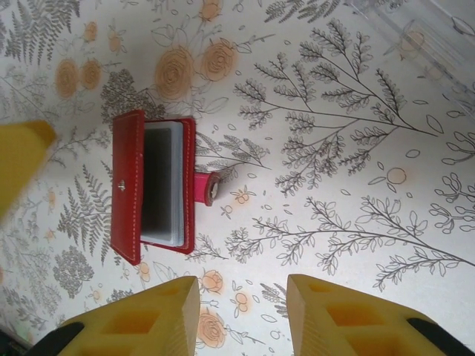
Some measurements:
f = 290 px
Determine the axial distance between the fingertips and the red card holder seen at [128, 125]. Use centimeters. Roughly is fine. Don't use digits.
Thirteen centimetres
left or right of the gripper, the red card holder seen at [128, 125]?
Left
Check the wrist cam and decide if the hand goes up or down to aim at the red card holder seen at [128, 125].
Up
